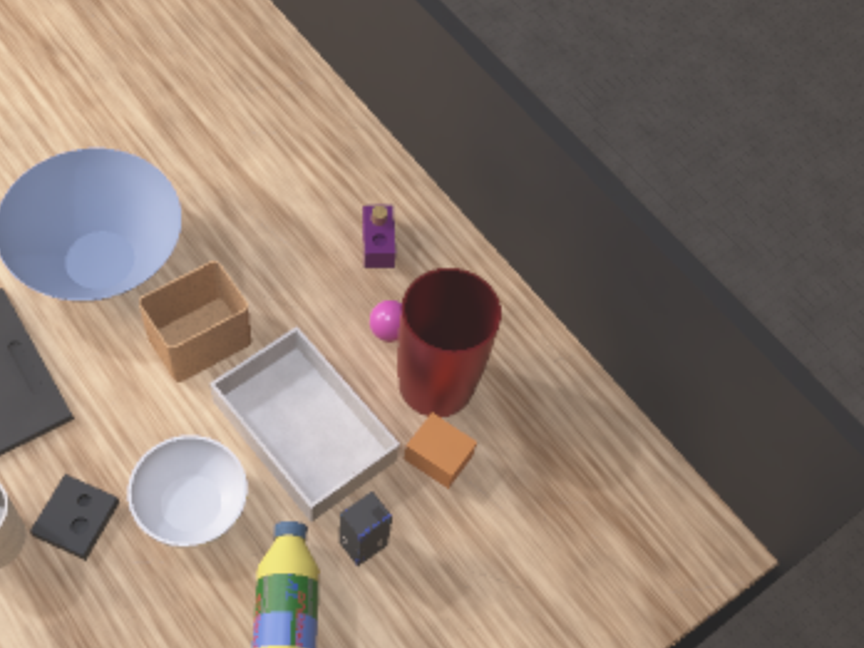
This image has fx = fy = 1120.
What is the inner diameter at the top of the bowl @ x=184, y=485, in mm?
103 mm
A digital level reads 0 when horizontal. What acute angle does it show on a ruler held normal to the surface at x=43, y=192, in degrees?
37°
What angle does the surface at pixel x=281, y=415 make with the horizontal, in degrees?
0°
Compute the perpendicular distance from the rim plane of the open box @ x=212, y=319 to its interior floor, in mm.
68 mm
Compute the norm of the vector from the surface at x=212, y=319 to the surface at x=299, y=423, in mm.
150 mm
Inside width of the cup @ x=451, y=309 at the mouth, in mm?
84 mm
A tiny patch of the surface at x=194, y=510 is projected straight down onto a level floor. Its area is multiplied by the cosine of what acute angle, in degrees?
0°
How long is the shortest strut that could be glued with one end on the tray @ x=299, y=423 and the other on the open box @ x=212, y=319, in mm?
29 mm
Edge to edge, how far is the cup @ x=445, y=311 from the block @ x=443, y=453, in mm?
8 mm
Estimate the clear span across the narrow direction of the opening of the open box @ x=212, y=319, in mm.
63 mm
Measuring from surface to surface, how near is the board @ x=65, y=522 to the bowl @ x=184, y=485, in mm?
19 mm
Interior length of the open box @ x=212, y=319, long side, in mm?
87 mm
